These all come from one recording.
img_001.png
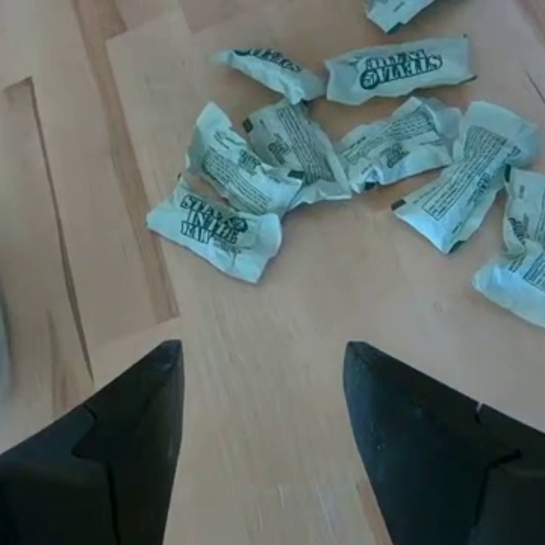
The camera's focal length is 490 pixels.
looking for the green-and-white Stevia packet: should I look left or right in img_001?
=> right
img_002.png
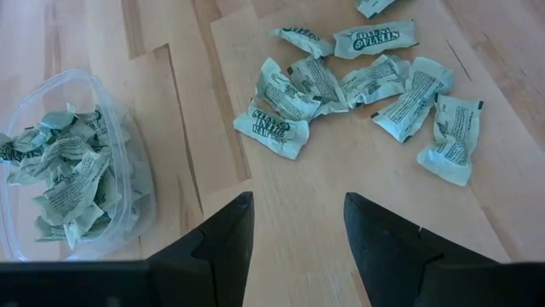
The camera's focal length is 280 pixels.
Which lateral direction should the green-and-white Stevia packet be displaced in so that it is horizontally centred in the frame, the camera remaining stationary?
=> left
